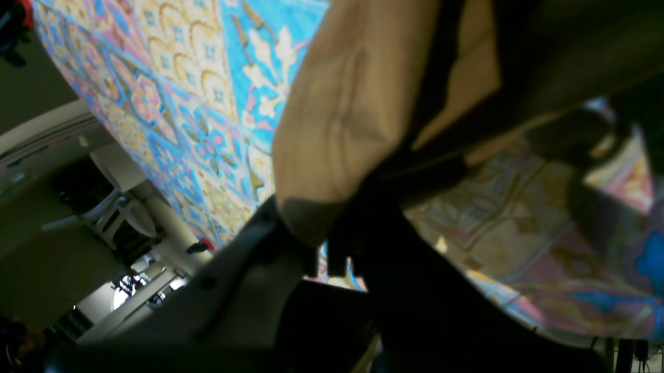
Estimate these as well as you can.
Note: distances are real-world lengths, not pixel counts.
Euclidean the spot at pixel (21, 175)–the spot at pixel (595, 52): 3.12 metres.
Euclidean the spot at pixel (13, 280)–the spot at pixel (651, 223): 3.56 metres.
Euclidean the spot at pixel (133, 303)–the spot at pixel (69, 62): 3.97 metres.
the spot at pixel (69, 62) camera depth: 0.35 metres.
